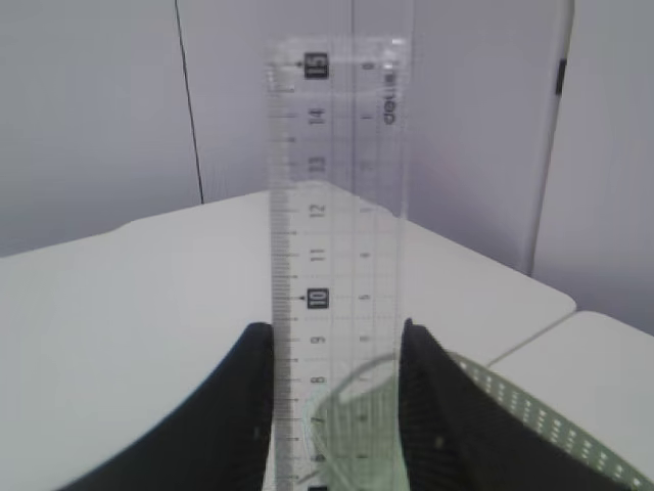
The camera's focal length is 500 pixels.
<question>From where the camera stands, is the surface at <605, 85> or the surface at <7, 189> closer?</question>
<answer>the surface at <605, 85></answer>
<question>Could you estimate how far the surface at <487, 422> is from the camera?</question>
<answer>about 3.1 inches</answer>
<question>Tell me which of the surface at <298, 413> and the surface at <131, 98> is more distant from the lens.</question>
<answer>the surface at <131, 98></answer>
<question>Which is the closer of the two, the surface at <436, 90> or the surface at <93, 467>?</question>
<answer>the surface at <93, 467></answer>
